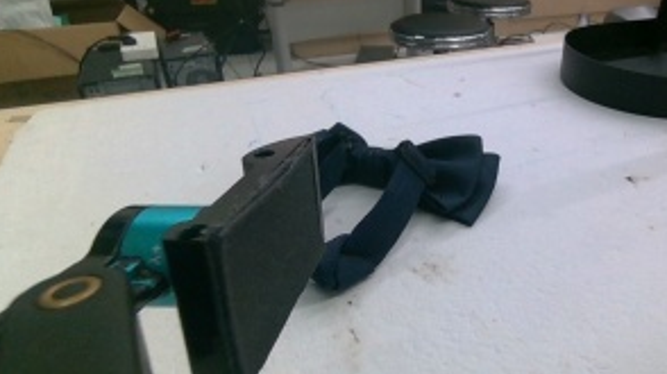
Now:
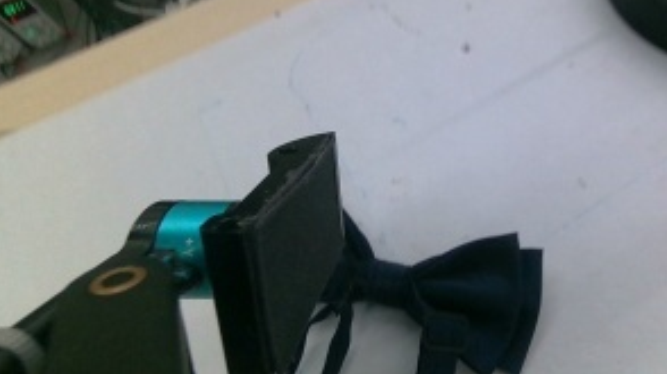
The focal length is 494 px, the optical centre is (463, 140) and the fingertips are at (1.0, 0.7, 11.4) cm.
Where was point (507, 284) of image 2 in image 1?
[468, 162]
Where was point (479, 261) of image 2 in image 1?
[448, 152]
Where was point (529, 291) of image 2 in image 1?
[485, 173]
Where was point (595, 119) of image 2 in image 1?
[548, 126]
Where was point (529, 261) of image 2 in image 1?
[488, 160]
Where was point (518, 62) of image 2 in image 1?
[494, 102]
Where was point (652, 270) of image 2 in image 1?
[586, 188]
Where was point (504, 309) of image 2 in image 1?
[464, 176]
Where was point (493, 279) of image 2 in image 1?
[458, 159]
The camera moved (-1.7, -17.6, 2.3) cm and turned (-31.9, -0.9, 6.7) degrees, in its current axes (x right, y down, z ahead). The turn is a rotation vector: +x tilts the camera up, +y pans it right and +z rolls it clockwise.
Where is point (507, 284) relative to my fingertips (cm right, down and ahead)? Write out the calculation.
In image 1: (468, 162)
Lens distortion: small
Without the rotation = (468, 162) rotated by (31.9, 0.9, -6.7) degrees = (462, -139)
Parallax in y = -139 - 284 = -423 px
Pixels from centre = -139 - 140 = -279 px
Depth = (focal length × move down - pixels from centre × move ahead) / parallax = (494 × (-17.6) - (-279) × 2.3) / (-423) = (-8694.4 - (-641.7)) / (-423) = -8052.7 / (-423) = 19.0 cm
Right of the camera = (x - centre x) × depth / focal length = (507 - 463) × 19.0 / 494 = 1.7 cm
Down from the camera = (y - centre y) × depth / focal length = (284 - 140) × 19.0 / 494 = 5.5 cm
From the fingertips = (right, down, depth) - fingertips = (1.7, 5.5, 19.0) - (1.0, 0.7, 11.4) = (0.7, 4.8, 7.6) cm
Between the fingers? no
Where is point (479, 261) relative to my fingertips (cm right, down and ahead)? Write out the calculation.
In image 1: (448, 152)
Lens distortion: small
Without the rotation = (448, 152) rotated by (31.9, 0.9, -6.7) degrees = (438, -149)
Parallax in y = -149 - 261 = -410 px
Pixels from centre = -149 - 140 = -289 px
Depth = (focal length × move down - pixels from centre × move ahead) / parallax = (494 × (-17.6) - (-289) × 2.3) / (-410) = (-8694.4 - (-664.7)) / (-410) = -8029.7 / (-410) = 19.6 cm
Right of the camera = (x - centre x) × depth / focal length = (479 - 463) × 19.6 / 494 = 0.6 cm
Down from the camera = (y - centre y) × depth / focal length = (261 - 140) × 19.6 / 494 = 4.8 cm
From the fingertips = (right, down, depth) - fingertips = (0.6, 4.8, 19.6) - (1.0, 0.7, 11.4) = (-0.4, 4.1, 8.2) cm
Between the fingers? no
